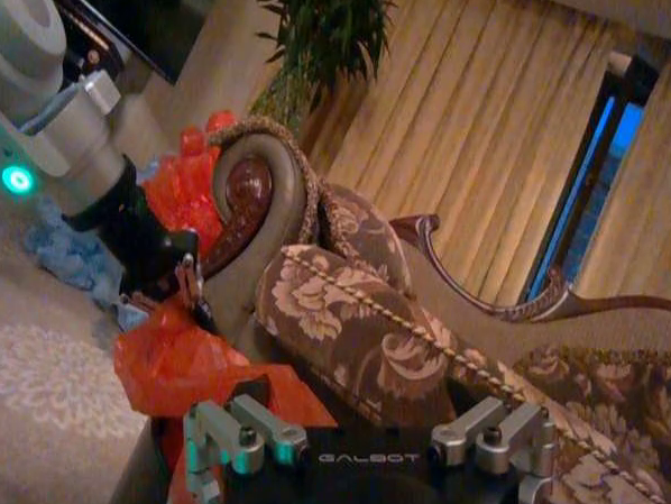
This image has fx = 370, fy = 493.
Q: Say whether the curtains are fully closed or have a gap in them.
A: The curtains have a gap, with a strip of blue showing through it.
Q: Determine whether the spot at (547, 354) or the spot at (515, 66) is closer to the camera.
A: The spot at (547, 354), I think.
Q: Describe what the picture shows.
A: A tilted view of a living room shows a robot arm gripping red plastic next to a carved, floral-patterned sofa, with a leafy plant and beige curtains behind.
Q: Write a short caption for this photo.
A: A robot's gripper holds thin red plastic beside an ornate floral sofa.
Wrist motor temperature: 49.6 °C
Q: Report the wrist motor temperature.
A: 49.6 °C
